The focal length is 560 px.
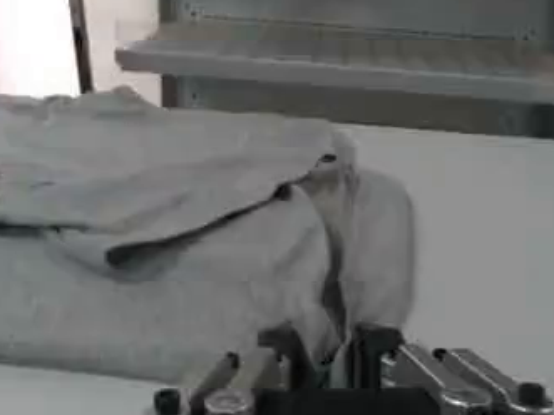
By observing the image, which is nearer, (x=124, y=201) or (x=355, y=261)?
(x=355, y=261)

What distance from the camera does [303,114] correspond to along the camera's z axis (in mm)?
1405

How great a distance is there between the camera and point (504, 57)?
112.0 centimetres

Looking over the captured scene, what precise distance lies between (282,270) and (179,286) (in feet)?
0.17

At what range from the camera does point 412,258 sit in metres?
0.29

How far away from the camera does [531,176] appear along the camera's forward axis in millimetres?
405

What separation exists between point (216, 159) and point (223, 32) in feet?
2.90

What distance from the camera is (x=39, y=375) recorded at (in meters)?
0.21

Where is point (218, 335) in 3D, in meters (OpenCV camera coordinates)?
(-0.024, 0.053, 0.232)

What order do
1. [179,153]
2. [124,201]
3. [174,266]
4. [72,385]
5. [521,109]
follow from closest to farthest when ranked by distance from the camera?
[72,385] → [174,266] → [124,201] → [179,153] → [521,109]

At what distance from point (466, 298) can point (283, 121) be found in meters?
0.26

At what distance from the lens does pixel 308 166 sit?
37.3cm

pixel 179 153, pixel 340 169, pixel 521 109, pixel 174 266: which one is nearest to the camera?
pixel 174 266

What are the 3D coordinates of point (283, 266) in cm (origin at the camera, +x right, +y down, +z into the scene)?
(0.4, 3.0, 28.1)

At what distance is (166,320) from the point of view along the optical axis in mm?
243

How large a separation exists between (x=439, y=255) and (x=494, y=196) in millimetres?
100

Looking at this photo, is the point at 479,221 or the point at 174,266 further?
the point at 479,221

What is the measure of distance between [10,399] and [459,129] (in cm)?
131.2

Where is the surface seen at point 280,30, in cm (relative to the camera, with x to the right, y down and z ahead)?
(1.0, -39.2, 124.8)

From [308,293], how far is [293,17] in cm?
120.1

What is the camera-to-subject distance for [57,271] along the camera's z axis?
0.28m

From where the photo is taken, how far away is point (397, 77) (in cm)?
98.2
